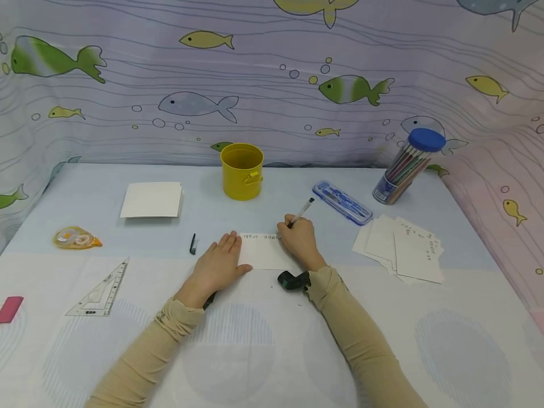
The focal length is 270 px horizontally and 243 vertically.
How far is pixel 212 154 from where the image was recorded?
697 millimetres

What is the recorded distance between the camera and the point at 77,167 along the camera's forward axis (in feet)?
2.14

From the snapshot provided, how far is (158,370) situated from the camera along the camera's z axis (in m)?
0.35

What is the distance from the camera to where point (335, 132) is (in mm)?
678

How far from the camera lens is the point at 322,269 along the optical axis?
0.47 meters

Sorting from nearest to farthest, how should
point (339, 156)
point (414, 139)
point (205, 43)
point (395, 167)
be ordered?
point (205, 43) → point (414, 139) → point (395, 167) → point (339, 156)

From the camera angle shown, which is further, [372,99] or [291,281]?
[372,99]

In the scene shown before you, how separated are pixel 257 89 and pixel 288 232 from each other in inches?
13.30

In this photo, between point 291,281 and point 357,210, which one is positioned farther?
point 357,210

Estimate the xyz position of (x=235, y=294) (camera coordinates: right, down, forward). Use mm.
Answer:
(-66, 182, 480)

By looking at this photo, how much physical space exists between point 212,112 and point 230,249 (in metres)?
0.34

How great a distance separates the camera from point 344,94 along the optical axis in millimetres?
584

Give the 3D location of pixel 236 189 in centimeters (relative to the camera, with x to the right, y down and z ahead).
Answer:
(-7.9, -3.7, 58.9)

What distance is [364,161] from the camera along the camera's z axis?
812 millimetres

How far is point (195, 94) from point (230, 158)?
163 millimetres

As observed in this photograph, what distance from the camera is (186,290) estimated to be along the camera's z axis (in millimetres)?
399

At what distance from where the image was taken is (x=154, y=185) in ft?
1.92

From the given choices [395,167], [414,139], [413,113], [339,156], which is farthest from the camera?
[339,156]

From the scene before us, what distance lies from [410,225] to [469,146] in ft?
0.95

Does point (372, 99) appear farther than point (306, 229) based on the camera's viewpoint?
Yes

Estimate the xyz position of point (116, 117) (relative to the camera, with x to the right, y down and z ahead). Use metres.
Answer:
(-0.333, -0.207, 0.566)

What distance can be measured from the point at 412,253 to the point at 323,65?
46.9 cm

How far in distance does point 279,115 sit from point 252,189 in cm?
20.3
